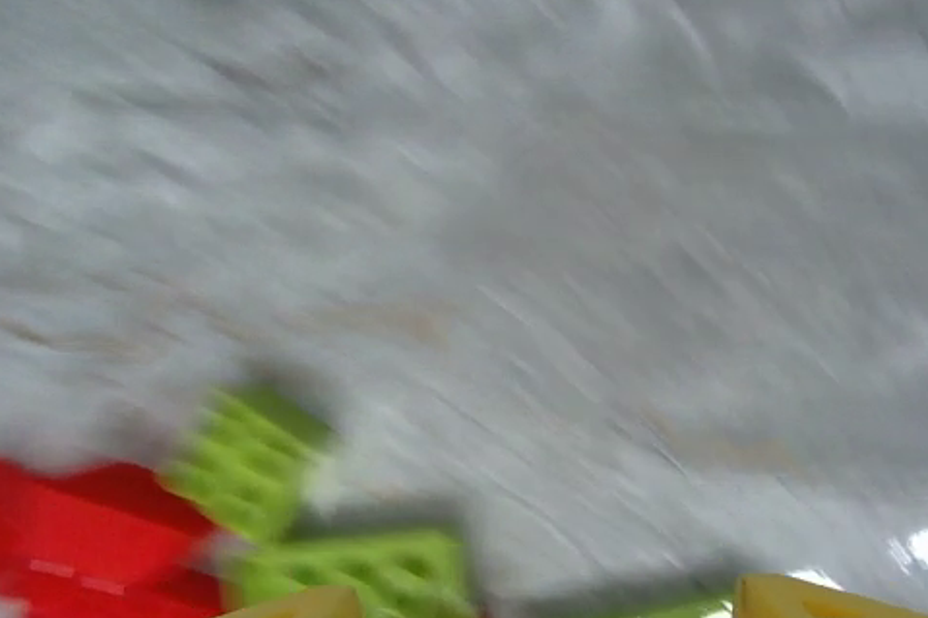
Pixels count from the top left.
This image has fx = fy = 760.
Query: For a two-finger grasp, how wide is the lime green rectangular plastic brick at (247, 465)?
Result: 32 mm
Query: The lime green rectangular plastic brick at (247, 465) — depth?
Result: 198 mm
